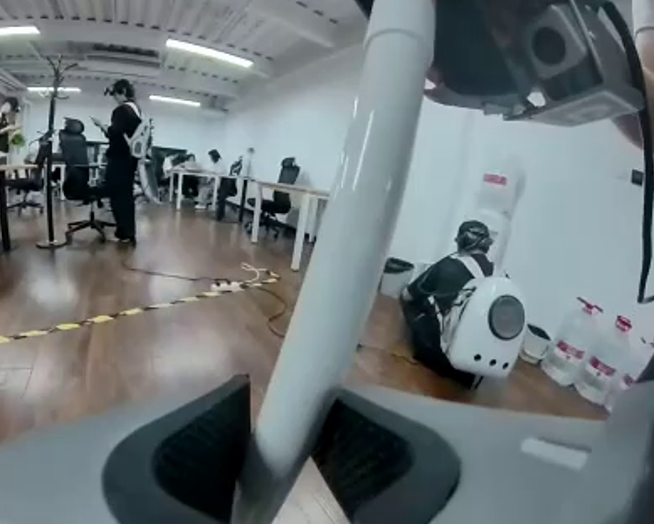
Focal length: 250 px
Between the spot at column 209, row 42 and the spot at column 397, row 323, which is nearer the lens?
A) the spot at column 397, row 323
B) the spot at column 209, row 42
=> A)
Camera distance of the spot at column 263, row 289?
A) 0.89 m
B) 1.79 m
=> B)
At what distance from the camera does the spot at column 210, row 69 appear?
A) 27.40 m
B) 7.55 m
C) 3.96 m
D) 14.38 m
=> C)
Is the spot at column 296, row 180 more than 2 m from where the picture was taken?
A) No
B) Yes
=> B)
